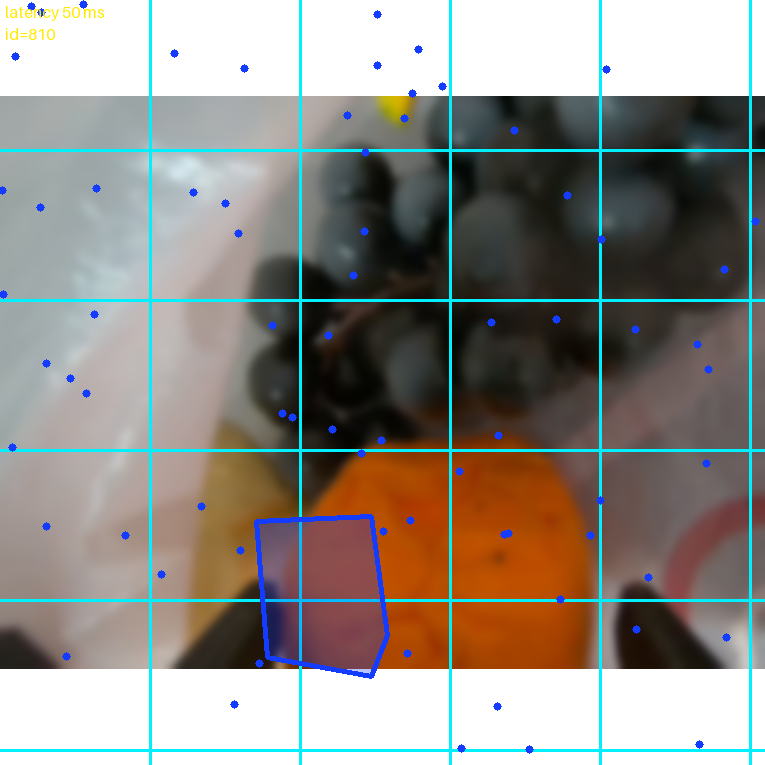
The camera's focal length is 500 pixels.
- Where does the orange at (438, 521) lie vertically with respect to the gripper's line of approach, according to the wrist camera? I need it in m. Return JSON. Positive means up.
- {"up_m": 0.015}
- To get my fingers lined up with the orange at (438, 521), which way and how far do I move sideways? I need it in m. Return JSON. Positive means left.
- {"left_m": 0.001}
